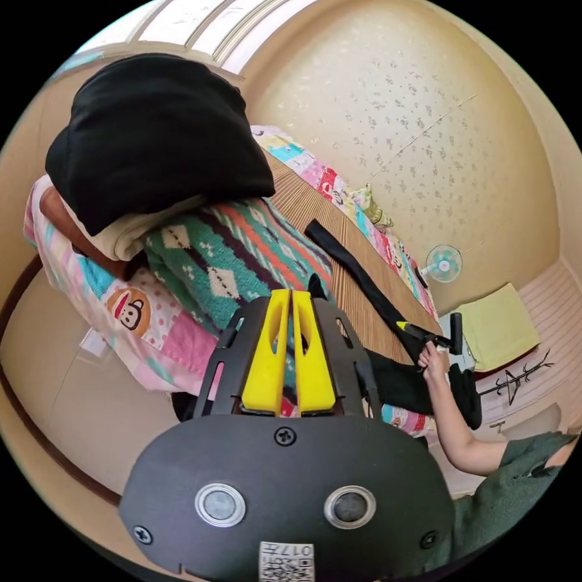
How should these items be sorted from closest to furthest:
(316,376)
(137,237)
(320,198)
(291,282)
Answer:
1. (316,376)
2. (137,237)
3. (291,282)
4. (320,198)

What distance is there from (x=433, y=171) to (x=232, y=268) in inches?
71.07

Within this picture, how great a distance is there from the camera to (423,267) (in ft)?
5.47

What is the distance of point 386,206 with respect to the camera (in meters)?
1.40

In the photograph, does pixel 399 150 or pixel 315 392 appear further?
pixel 399 150

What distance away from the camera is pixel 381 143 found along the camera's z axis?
104.7 centimetres

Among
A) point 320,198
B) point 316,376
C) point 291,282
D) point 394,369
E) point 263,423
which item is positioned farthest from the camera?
point 320,198

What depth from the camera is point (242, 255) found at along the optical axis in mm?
226

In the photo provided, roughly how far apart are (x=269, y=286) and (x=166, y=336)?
16.5 cm

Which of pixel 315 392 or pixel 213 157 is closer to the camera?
pixel 315 392

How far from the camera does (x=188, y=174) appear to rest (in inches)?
6.35

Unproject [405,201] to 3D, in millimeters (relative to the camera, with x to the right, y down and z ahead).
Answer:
(1016, -802, 1308)

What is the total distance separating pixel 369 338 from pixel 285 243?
1.265 ft

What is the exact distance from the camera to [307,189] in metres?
0.77

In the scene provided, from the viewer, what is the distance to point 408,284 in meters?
1.12

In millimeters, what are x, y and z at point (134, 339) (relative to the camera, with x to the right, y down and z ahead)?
(-235, 71, 206)

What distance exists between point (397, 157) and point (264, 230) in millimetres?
1554

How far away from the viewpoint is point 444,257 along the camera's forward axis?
1267 mm

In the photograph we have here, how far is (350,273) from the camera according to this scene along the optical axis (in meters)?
0.61

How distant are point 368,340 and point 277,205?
506mm

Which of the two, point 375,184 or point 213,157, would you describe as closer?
point 213,157

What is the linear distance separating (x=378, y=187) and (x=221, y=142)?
5.177 ft

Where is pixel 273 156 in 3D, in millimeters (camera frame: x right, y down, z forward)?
(-88, -685, 776)
